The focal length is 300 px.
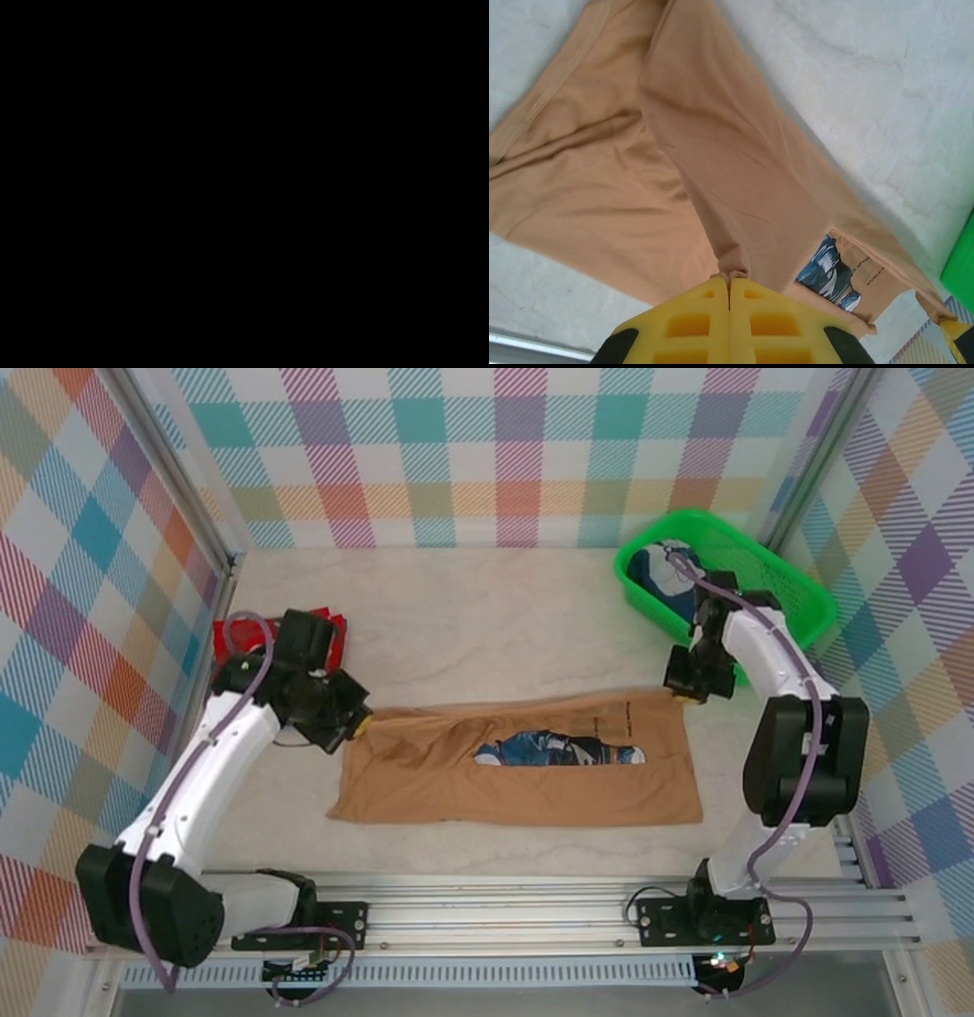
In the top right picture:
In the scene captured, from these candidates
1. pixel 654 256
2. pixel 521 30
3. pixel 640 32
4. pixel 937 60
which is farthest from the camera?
pixel 937 60

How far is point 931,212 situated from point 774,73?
0.38 meters

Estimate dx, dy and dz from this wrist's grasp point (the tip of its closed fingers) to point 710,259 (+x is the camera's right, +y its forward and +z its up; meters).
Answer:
(-0.019, 0.220, -0.045)

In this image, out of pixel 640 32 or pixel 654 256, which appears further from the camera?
pixel 654 256

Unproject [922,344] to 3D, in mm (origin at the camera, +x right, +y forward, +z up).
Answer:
(462, 698, -383)

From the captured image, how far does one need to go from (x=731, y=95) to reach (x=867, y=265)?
354mm

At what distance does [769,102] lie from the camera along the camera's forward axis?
0.819ft

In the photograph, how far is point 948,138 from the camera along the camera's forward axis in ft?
1.33

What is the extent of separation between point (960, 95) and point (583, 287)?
49.0cm

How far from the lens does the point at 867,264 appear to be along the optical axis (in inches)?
17.57

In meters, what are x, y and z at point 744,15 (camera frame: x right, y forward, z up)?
(0.014, 0.228, 0.129)

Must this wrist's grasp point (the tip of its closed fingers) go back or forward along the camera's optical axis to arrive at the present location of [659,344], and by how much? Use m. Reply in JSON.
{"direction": "back", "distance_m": 0.035}

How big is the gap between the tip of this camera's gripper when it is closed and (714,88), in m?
0.18

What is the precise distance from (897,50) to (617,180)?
30.4cm

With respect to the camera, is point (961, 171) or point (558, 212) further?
point (961, 171)

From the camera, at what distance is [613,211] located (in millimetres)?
247

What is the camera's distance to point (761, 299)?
0.249ft

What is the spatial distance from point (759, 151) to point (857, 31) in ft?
0.49

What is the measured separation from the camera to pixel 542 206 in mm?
222

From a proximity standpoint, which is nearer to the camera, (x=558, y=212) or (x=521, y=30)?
(x=521, y=30)

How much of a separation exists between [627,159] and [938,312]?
0.50 metres

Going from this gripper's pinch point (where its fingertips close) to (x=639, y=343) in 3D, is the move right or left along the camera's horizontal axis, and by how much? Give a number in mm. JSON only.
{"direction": "left", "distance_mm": 18}

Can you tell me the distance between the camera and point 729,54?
8.88 inches

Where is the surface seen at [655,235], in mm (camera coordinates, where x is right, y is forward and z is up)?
(-65, 274, -48)

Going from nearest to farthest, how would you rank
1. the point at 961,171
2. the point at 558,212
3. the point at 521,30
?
the point at 521,30
the point at 558,212
the point at 961,171

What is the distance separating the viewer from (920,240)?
1.609 ft

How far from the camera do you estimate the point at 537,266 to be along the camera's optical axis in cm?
23.9
